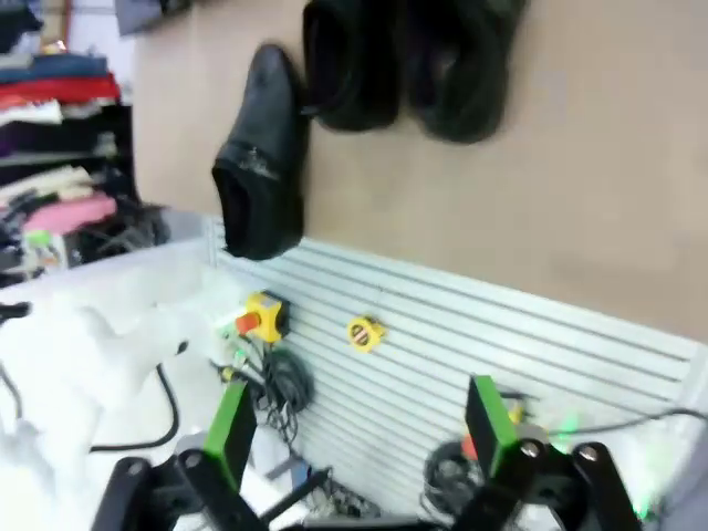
Which lies at the greater depth: pixel (403, 272) or pixel (267, 417)?
Answer:
pixel (267, 417)
What's the range from the camera to pixel (378, 261) in cm?
Answer:
approx. 63.4 centimeters
How much distance separates the camera from pixel (482, 328) in cm?
Answer:
approx. 54.6 centimeters
